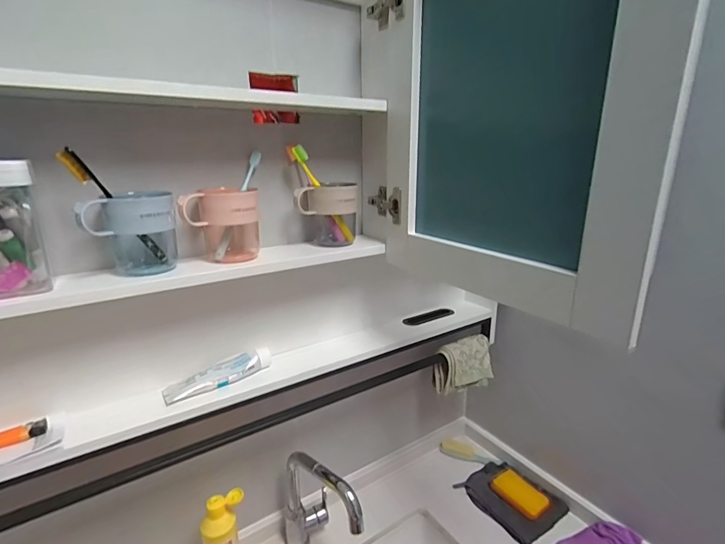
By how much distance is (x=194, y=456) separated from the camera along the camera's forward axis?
79.3cm

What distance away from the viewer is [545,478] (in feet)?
2.91

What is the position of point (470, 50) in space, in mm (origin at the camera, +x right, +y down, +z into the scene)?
(142, -291, 528)

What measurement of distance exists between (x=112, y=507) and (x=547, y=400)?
0.86m

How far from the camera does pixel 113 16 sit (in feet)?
1.74

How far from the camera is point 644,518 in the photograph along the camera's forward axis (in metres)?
0.75

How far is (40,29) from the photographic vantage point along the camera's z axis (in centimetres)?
50.1

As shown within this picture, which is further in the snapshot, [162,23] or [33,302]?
[162,23]

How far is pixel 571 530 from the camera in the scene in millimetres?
829

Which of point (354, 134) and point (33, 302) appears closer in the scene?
point (33, 302)

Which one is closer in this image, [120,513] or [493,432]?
[120,513]

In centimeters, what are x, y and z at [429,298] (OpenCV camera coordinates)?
(15.6, 6.2, 94.0)

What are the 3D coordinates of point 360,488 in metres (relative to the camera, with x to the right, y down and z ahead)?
(-0.005, 0.516, 0.956)

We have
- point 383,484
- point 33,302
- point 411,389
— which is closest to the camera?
point 33,302

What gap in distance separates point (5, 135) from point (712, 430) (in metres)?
1.05

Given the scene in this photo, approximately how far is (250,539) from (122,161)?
2.381 feet

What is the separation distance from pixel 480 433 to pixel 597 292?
2.426ft

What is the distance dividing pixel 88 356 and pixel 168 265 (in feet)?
0.70

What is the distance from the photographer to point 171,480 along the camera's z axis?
0.78 metres

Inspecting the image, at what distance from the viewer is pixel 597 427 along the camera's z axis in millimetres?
772

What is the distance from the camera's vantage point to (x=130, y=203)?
0.49m

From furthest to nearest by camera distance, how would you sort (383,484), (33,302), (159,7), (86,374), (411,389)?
(411,389)
(383,484)
(86,374)
(159,7)
(33,302)

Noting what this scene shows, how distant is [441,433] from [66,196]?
3.158 ft
